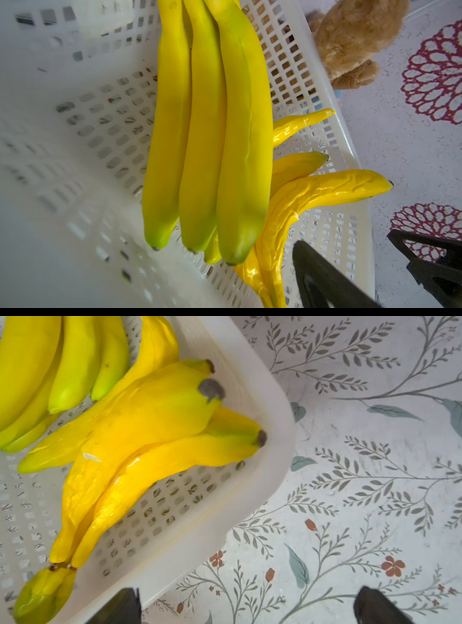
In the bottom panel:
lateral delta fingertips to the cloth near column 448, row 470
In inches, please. Best guess: 5.7 inches right.
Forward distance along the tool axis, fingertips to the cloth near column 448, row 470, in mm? 109 millimetres.
